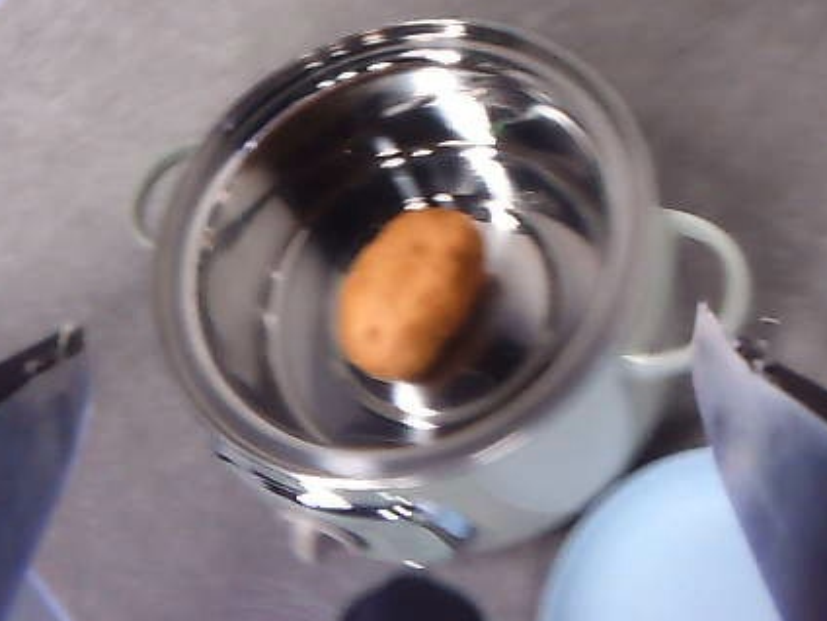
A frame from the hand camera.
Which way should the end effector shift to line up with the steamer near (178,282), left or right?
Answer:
left
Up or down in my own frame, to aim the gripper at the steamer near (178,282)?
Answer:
down
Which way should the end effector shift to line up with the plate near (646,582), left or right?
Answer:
right
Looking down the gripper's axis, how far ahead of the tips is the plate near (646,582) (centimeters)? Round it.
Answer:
20
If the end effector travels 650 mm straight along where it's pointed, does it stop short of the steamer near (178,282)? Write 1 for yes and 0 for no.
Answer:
0
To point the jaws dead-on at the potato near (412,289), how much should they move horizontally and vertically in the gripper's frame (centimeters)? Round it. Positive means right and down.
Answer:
1, 13
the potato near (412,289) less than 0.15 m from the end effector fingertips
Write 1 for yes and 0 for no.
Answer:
0
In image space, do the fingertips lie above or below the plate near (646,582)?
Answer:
above
